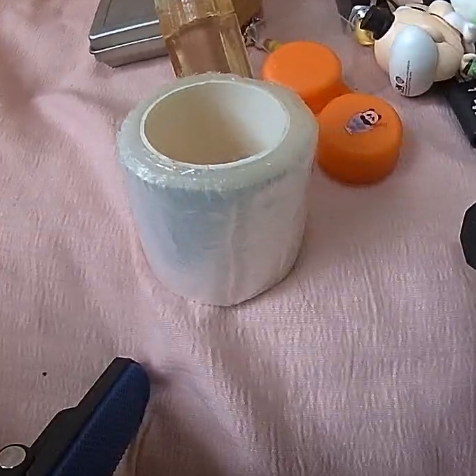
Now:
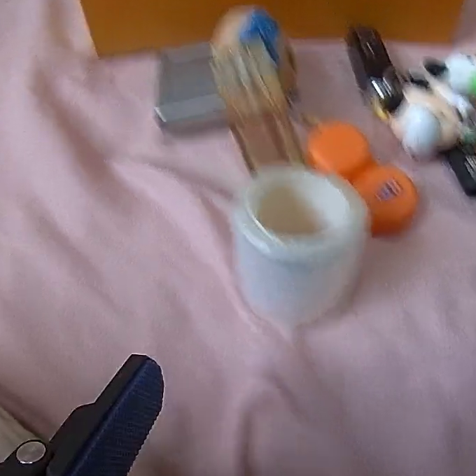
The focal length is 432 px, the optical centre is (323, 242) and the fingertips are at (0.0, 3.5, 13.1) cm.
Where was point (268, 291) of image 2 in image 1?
[164, 245]
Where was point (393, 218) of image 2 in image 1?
[365, 156]
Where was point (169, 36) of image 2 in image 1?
out of view
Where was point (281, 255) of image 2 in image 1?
[173, 186]
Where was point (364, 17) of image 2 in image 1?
out of view
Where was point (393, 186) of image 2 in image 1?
[370, 118]
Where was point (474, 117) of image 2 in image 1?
out of view
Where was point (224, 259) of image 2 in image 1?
[129, 206]
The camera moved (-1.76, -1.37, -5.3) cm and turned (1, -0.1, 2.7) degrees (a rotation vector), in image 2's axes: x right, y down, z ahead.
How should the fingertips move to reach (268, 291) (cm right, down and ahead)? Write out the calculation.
Match in image 1: (164, 245)
Lens distortion: small
Without the rotation = (164, 245) rotated by (-1, 0.1, -2.7) degrees = (165, 260)
Shift in x = 165 - 268 = -103 px
Pixels from centre = 165 - 323 = -158 px
Depth = (focal length × move right - pixels from centre × move ahead) / shift = (432 × (-1.76) - (-158) × (-5.3)) / (-103) = (-760.32 - 837.4) / (-103) = -1597.72 / (-103) = 15.5 cm
Right of the camera = (x - centre x) × depth / focal length = (268 - 323) × 15.5 / 432 = -2.0 cm
Down from the camera = (y - centre y) × depth / focal length = (291 - 242) × 15.5 / 432 = 1.8 cm
Offset = (right, down, depth) - fingertips = (-2.0, 1.8, 15.5) - (0.0, 3.5, 13.1) = (-2.0, -1.7, 2.4) cm
Would closing now pinch that exact spot? no
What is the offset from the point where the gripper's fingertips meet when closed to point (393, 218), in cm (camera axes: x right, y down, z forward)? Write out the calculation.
Match in image 1: (365, 156)
Lens distortion: small
Without the rotation = (365, 156) rotated by (-1, 0.1, -2.7) degrees = (362, 162)
Shift in y = 162 - 218 = -56 px
Pixels from centre = 162 - 242 = -80 px
Depth = (focal length × move down - pixels from centre × move ahead) / shift = (432 × (-1.37) - (-80) × (-5.3)) / (-56) = (-591.84 - 424) / (-56) = -1015.84 / (-56) = 18.1 cm
Right of the camera = (x - centre x) × depth / focal length = (393 - 323) × 18.1 / 432 = 2.9 cm
Down from the camera = (y - centre y) × depth / focal length = (218 - 242) × 18.1 / 432 = -1.0 cm
Offset = (right, down, depth) - fingertips = (2.9, -1.0, 18.1) - (0.0, 3.5, 13.1) = (2.9, -4.5, 5.0) cm
Would closing now pinch that exact spot? no
